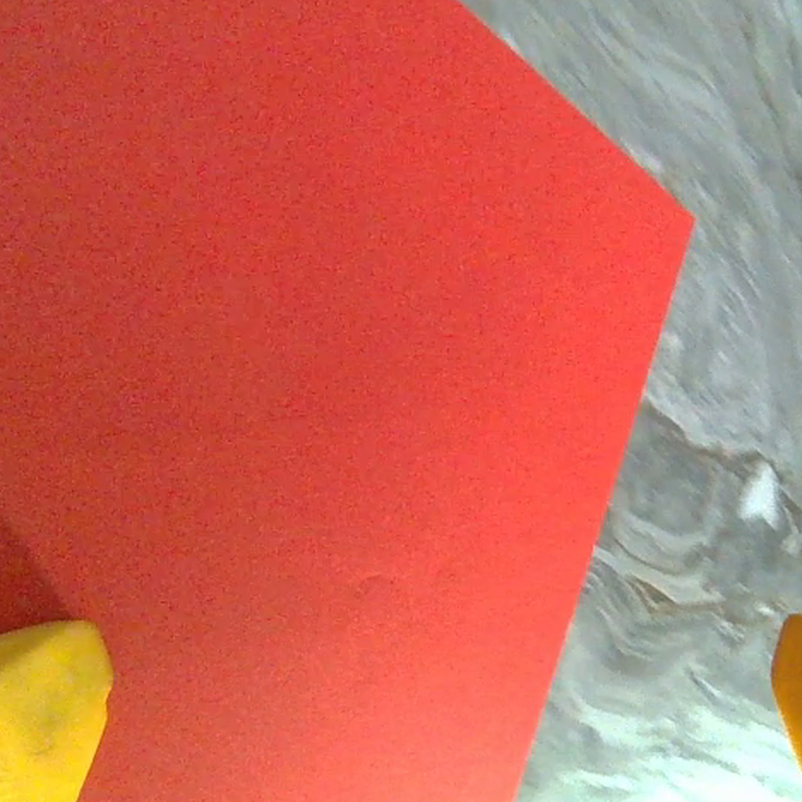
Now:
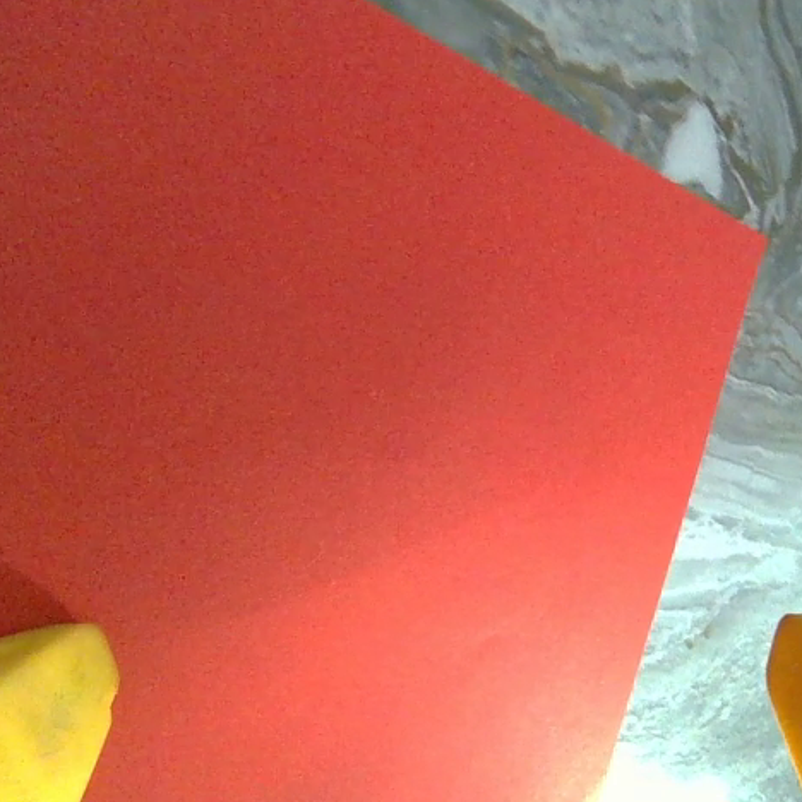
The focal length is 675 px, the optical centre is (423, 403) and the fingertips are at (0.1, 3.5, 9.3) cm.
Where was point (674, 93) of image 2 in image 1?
[752, 459]
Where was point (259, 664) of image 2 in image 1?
out of view
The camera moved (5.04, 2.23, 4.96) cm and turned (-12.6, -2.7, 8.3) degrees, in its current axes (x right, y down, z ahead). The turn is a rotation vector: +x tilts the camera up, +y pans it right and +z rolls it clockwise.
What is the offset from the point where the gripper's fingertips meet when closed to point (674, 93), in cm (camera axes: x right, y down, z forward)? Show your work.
Match in image 1: (752, 459)
Lens distortion: small
Corrected for the turn = (752, 459) rotated by (12.6, 2.7, -8.3) degrees = (791, 257)
Shift in y = 257 - 93 = 164 px
Pixels from centre = 257 - 403 = -146 px
Depth = (focal length * move down - pixels from centre * move ahead) / shift = (675 * 2.23 - (-146) * 4.96) / 164 = (1505.25 - (-724.16)) / 164 = 2229.41 / 164 = 13.6 cm
Right of the camera = (x - centre x) * depth / focal length = (674 - 423) * 13.6 / 675 = 5.1 cm
Down from the camera = (y - centre y) * depth / focal length = (93 - 403) * 13.6 / 675 = -6.2 cm
From the fingertips = (right, down, depth) - fingertips = (5.1, -6.2, 13.6) - (0.1, 3.5, 9.3) = (5.0, -9.7, 4.3) cm
Between the fingers? no
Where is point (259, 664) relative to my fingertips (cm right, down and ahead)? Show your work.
Match in image 1: out of view, so can't triangulate
Depth ≈ 10.8 cm
Right of the camera = (x - centre x) * depth / focal length = (259 - 423) * 10.8 / 675 = -2.6 cm
Down from the camera = (y - centre y) * depth / focal length = (664 - 403) * 10.8 / 675 = 4.2 cm
From the fingertips = (right, down, depth) - fingertips = (-2.6, 4.2, 10.8) - (0.1, 3.5, 9.3) = (-2.7, 0.7, 1.5) cm
Between the fingers? maybe
